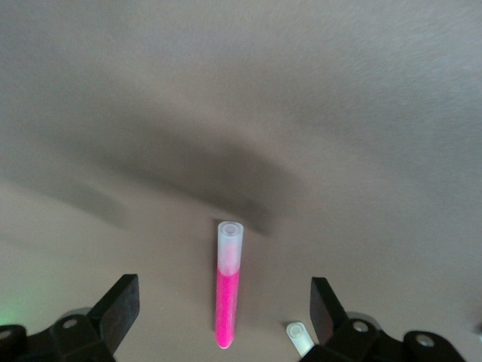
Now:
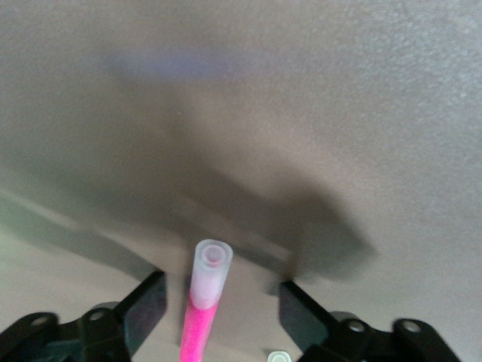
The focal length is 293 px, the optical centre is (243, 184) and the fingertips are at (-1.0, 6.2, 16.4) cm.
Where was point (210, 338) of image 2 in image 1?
[238, 304]
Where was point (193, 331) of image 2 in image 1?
[222, 296]
